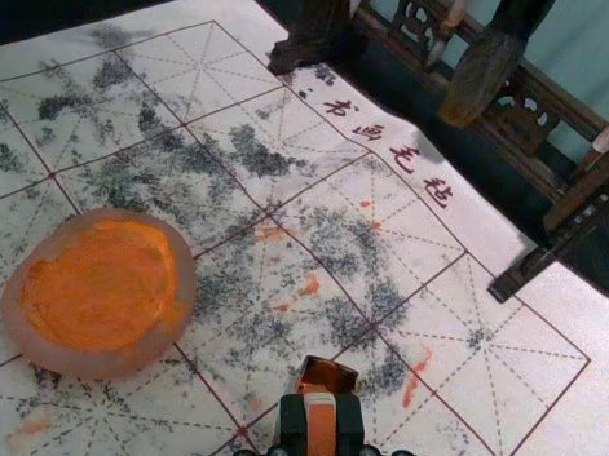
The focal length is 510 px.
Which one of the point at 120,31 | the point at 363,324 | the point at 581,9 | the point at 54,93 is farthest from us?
the point at 120,31

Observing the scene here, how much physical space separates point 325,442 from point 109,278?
172 mm

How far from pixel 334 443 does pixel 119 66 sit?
1.144ft

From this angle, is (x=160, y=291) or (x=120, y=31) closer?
(x=160, y=291)

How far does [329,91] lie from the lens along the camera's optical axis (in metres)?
0.428

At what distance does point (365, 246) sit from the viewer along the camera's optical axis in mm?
331

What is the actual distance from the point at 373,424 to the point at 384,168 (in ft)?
0.601

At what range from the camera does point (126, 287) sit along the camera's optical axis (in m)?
0.271

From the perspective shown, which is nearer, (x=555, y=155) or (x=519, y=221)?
(x=519, y=221)

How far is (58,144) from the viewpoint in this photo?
0.337 meters

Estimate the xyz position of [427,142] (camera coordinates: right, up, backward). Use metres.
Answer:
(0.095, 0.066, -0.400)

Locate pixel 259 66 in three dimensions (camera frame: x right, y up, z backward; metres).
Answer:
(-0.038, 0.135, -0.429)

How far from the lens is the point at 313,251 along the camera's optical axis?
32.0cm

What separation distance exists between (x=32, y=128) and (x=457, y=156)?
1.013 ft

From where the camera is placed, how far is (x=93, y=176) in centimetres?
32.7

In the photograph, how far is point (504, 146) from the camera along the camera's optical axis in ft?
1.104

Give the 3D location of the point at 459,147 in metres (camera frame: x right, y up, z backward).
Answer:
(0.124, 0.064, -0.410)

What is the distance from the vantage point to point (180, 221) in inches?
12.63

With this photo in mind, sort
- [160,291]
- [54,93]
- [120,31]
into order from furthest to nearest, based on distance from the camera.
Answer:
[120,31], [54,93], [160,291]

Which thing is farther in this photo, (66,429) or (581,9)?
(581,9)

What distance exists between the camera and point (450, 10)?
0.322 metres

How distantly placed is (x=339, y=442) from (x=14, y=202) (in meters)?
0.259

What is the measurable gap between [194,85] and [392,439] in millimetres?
291
